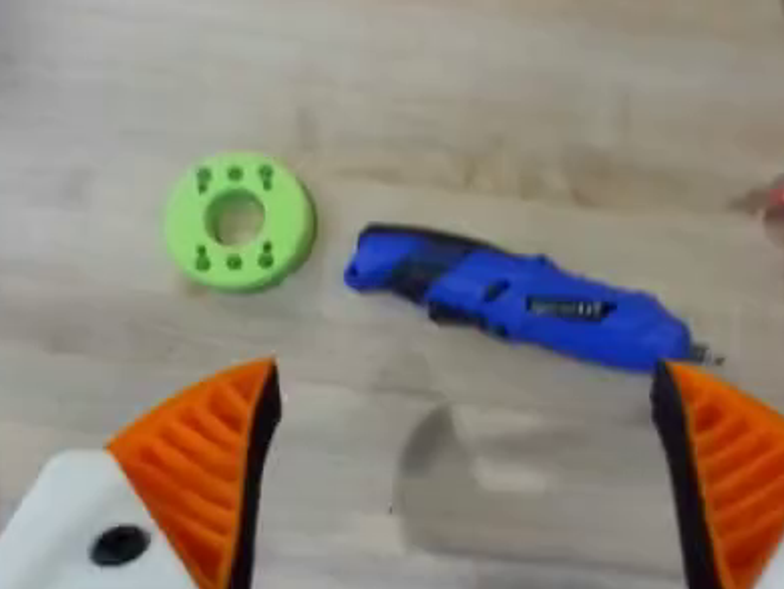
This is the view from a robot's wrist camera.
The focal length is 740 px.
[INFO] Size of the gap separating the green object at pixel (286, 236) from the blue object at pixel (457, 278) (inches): 1.2 inches
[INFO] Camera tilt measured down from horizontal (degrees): 75°
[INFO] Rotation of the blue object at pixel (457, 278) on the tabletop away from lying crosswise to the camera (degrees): 16°
